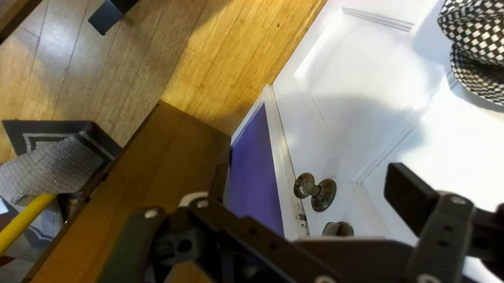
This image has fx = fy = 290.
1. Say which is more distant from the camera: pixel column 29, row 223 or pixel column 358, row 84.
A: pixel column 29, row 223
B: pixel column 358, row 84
A
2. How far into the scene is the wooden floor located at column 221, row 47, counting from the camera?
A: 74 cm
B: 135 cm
B
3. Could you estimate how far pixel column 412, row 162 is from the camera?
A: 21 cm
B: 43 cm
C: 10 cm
B
